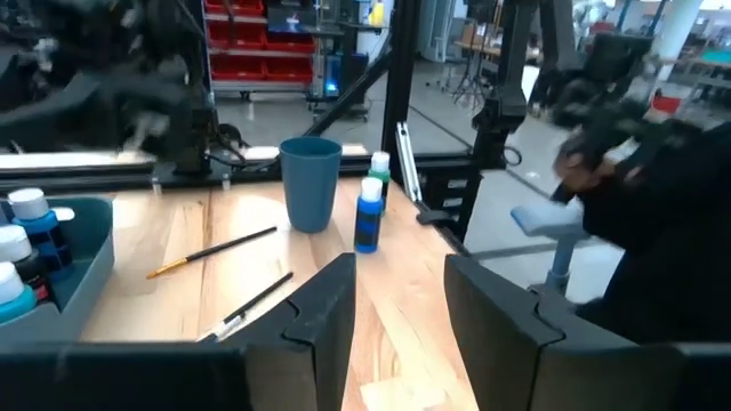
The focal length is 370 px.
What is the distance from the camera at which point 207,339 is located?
35.0 centimetres

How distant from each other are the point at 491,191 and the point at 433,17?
3883 mm

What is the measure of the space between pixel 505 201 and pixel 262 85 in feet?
10.496

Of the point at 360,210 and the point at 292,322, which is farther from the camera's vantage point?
the point at 360,210

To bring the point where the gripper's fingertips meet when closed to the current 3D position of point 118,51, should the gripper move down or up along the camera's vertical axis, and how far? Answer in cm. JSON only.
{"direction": "up", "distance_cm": 15.0}

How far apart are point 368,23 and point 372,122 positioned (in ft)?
3.367

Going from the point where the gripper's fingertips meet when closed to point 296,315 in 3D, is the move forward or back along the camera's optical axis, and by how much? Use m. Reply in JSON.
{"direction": "back", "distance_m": 0.041}

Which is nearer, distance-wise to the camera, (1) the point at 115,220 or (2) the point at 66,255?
(2) the point at 66,255

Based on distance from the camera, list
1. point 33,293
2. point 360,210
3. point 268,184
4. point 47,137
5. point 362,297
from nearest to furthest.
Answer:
point 47,137, point 33,293, point 362,297, point 360,210, point 268,184

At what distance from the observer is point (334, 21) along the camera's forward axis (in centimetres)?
408.2

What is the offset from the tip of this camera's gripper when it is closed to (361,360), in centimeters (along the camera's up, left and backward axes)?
(-12.5, 1.7, -24.1)

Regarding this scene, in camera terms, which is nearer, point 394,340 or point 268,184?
point 394,340

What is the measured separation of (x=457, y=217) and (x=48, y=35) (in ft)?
2.386

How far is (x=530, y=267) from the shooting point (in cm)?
190.6

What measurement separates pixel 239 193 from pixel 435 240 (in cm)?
33.3

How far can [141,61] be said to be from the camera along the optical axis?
33.8 cm

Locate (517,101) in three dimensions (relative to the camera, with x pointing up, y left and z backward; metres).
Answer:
(0.223, -0.309, -0.762)

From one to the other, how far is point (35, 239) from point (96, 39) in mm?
226

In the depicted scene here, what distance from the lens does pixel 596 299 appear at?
2.643 feet

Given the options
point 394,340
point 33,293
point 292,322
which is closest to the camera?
point 292,322

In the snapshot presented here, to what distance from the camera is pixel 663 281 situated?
0.624m

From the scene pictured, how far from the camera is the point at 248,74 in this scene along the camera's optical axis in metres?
4.342

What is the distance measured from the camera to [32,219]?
0.371 meters

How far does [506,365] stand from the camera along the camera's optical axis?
0.069 meters

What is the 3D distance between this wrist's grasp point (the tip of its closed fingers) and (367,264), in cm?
37.9

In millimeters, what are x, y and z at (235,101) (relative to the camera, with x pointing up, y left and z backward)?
(1284, 1582, -4390)

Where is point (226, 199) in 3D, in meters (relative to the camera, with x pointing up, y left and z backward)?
(0.016, 0.232, -0.602)
